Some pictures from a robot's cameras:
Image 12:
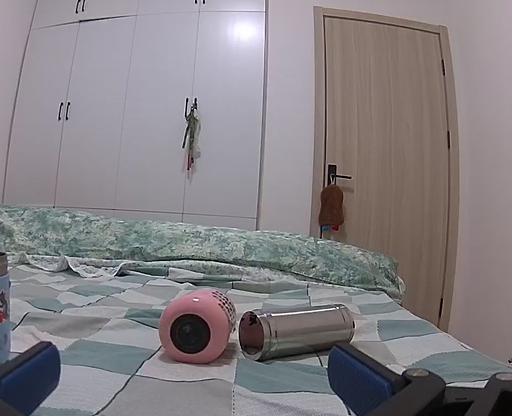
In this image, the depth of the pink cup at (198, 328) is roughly 43 cm.
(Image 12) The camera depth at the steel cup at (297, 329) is 49 cm.
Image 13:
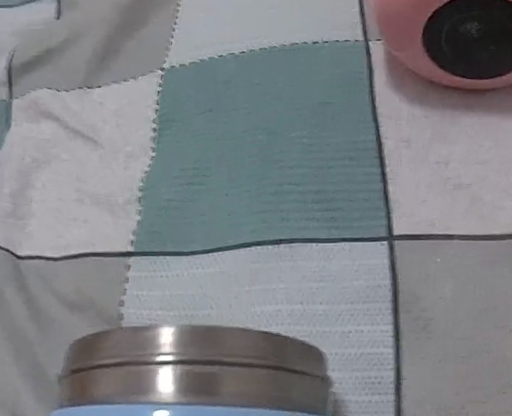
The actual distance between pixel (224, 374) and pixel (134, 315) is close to 10 cm.
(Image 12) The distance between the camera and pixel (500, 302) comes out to 177 cm.
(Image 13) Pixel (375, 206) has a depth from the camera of 19 cm.
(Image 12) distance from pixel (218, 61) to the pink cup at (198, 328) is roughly 223 cm
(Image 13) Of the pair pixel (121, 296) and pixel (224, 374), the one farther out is pixel (121, 296).
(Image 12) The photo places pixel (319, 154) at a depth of 234 cm.
